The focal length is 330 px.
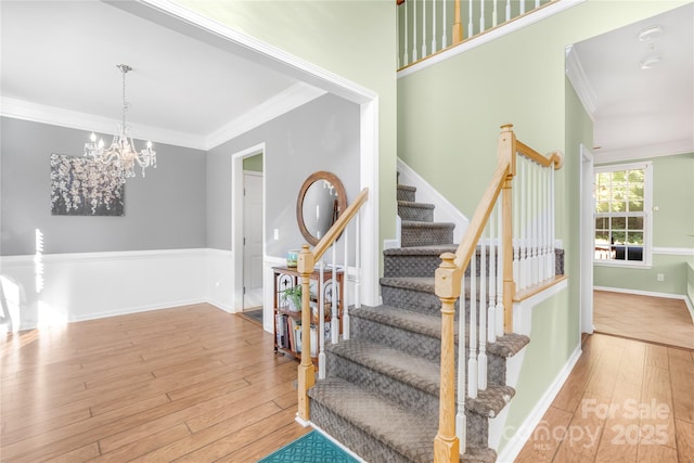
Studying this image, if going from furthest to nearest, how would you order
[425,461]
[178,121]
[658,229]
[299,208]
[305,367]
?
[658,229] > [178,121] > [299,208] > [305,367] > [425,461]

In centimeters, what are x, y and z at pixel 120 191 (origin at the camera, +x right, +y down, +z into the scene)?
(-312, -55, 454)

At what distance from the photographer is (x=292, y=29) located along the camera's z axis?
6.34 feet

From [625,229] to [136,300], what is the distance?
7.99m

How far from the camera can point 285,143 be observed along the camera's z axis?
3.69 m

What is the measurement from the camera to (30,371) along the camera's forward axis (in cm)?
282

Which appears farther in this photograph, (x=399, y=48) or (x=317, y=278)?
(x=399, y=48)

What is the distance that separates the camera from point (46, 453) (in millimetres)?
1821

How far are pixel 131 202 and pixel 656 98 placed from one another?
6364mm

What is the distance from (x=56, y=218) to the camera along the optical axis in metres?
4.11

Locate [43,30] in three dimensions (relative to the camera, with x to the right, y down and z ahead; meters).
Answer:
(-2.27, -1.50, 2.46)

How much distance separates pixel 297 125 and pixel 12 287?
386cm

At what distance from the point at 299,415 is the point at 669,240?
641cm

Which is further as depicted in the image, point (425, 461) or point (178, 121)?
point (178, 121)

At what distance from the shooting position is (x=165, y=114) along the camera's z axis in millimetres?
4207

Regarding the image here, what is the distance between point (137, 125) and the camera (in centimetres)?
460

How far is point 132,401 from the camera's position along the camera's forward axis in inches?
92.3

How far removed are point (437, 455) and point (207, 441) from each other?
133 centimetres

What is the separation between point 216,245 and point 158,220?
886mm

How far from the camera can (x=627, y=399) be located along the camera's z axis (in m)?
2.31

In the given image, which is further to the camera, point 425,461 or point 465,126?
point 465,126

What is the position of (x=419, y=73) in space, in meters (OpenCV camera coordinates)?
(0.73, -1.59, 3.31)

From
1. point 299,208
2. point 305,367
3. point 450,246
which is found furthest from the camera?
point 299,208
